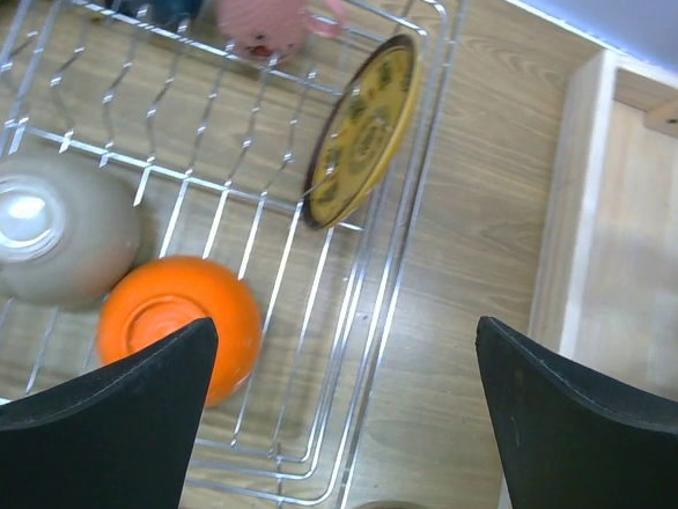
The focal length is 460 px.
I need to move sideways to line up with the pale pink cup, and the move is 6.0 centimeters to the left.
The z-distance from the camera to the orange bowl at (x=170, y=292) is 30.1 centimeters.
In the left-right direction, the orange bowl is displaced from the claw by 12.1 centimeters to the left.
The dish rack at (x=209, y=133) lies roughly 30.1 centimeters from the fingertips.
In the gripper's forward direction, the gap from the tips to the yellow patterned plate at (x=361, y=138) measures 19.3 centimeters.
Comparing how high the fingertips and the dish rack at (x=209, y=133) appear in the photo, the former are lower.
